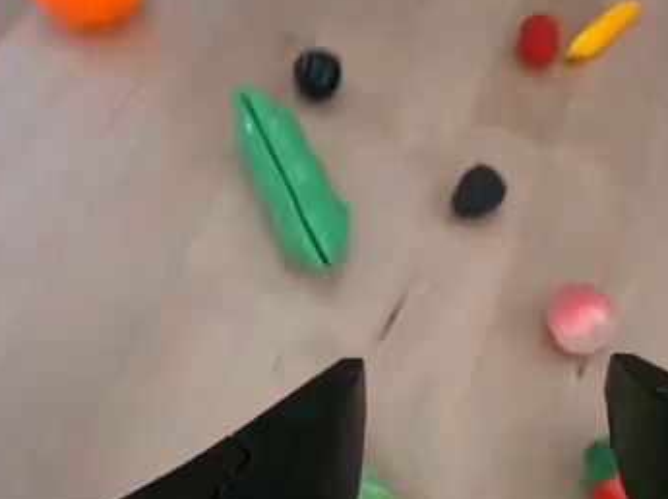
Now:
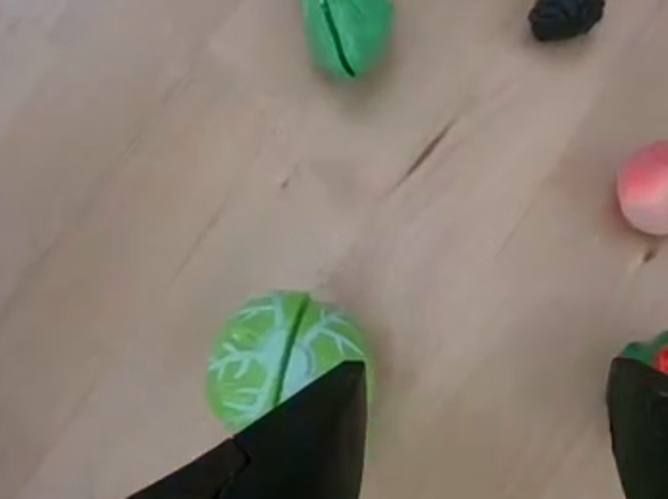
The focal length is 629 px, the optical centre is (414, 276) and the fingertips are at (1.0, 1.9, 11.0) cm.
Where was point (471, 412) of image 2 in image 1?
out of view
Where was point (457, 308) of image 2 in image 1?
[448, 440]
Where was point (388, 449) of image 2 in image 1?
out of view
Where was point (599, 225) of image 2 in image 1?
[540, 355]
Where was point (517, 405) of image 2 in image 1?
out of view
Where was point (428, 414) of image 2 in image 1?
out of view
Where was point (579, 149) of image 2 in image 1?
[509, 298]
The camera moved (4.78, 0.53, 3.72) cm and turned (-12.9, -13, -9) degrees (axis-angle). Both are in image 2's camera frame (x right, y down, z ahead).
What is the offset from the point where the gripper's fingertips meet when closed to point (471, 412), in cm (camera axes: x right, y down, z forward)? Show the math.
Same point in image 1: out of view, so can't triangulate
Depth ≈ 19.6 cm
Right of the camera = (x - centre x) × depth / focal length = (471 - 414) × 19.6 / 629 = 1.8 cm
Down from the camera = (y - centre y) × depth / focal length = (412 - 276) × 19.6 / 629 = 4.2 cm
Offset = (right, down, depth) - fingertips = (1.8, 4.2, 19.6) - (1.0, 1.9, 11.0) = (0.8, 2.3, 8.6) cm
Between the fingers? no
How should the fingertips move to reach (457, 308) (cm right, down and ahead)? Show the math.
Same point in image 1: (448, 440)
Lens distortion: small
Without the rotation = (448, 440) rotated by (12.9, 13, 9) degrees = (576, 312)
Disparity in x = 576 - 457 = 119 px
Pixels from centre = 576 - 414 = 162 px
Depth = (focal length × move right - pixels from centre × move ahead) / disparity = (629 × 4.78 - 162 × 3.72) / 119 = (3006.62 - 602.64) / 119 = 2403.98 / 119 = 20.2 cm
Right of the camera = (x - centre x) × depth / focal length = (457 - 414) × 20.2 / 629 = 1.4 cm
Down from the camera = (y - centre y) × depth / focal length = (308 - 276) × 20.2 / 629 = 1.0 cm
Offset = (right, down, depth) - fingertips = (1.4, 1.0, 20.2) - (1.0, 1.9, 11.0) = (0.4, -0.9, 9.2) cm
Between the fingers? no
